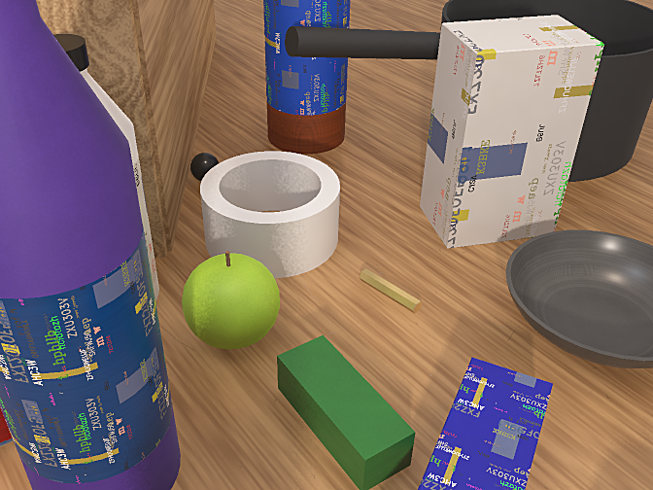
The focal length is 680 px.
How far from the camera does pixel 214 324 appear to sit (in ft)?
1.319

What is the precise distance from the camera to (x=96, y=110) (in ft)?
0.793

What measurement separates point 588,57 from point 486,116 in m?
0.075

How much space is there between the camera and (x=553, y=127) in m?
0.485

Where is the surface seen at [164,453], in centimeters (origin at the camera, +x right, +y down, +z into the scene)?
(-8.0, 10.3, 33.4)

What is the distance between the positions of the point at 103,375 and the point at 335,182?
274mm

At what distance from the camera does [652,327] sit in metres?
0.456

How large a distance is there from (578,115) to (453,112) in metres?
0.087

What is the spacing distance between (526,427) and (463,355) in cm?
9.7

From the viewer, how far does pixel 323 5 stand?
56.7 cm

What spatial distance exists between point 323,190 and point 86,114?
0.915 feet

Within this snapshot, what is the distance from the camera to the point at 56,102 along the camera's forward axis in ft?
0.736

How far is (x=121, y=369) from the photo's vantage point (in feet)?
0.926

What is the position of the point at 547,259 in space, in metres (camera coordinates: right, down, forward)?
(0.157, 0.010, 0.491)

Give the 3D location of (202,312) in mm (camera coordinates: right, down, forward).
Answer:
(-73, 40, 402)

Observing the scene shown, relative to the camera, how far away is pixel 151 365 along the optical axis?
0.986 feet

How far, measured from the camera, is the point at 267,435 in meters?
0.381

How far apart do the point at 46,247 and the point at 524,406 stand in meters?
0.245
